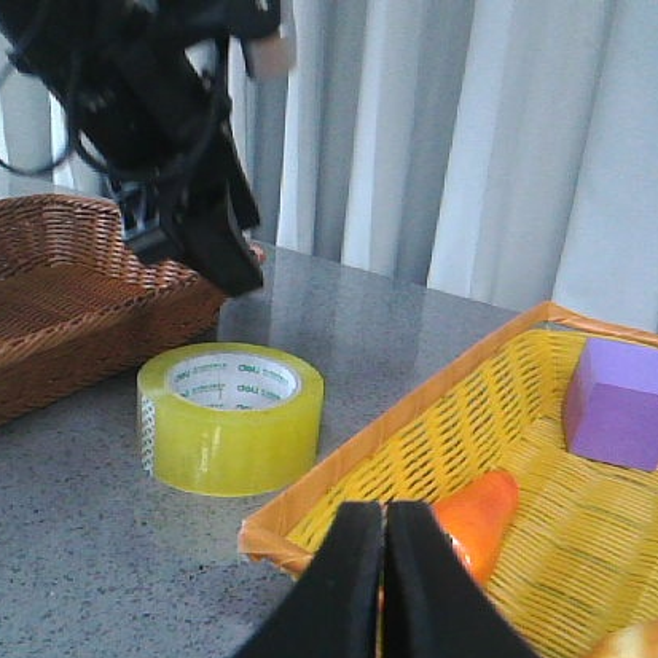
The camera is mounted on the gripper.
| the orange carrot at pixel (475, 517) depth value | 38.1 cm |
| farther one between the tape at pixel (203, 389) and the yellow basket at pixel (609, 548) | the tape |
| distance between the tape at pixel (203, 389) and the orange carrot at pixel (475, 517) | 21.5 cm |
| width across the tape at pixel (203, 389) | 10.3 cm |
